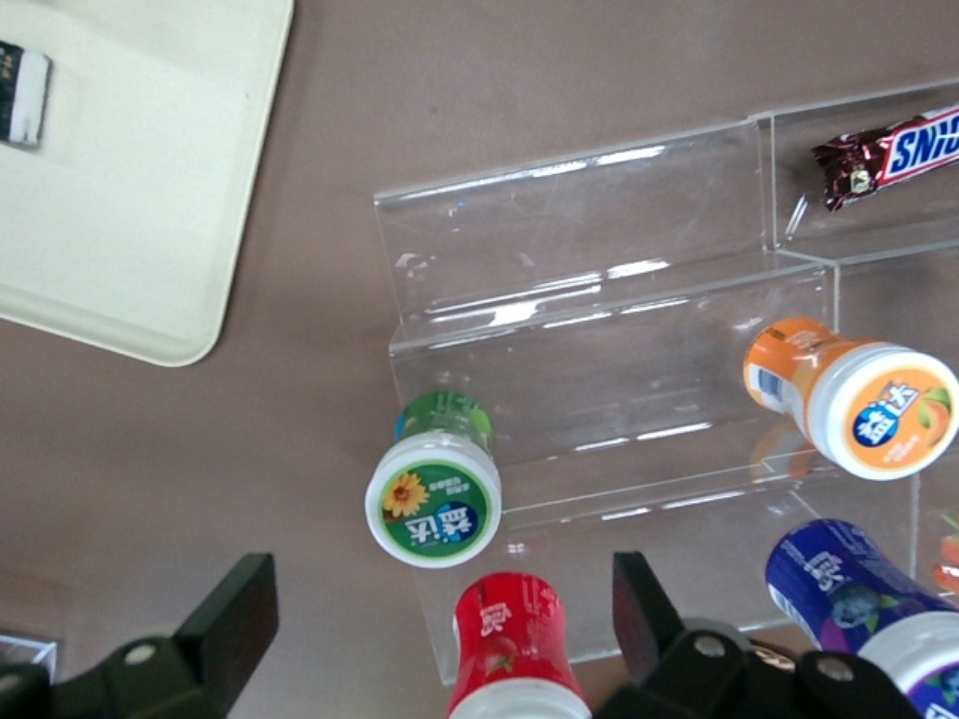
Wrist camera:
If I'm the end effector, what's the offset to the blue bottle located at column 869, row 614 from my fingertips? Measure in m. Number only. Use signs: + is right and up and forward.
(0.147, -0.044, 0.046)
Shift needed to aim at the red gum bottle located at column 513, row 644, excluding any forward motion? Measure in m. Number only. Positive means right and up.
(0.020, -0.063)
Approach-axis distance from fingertips to the red gum bottle located at column 513, row 644, please. Measure in m. Number only.
0.057
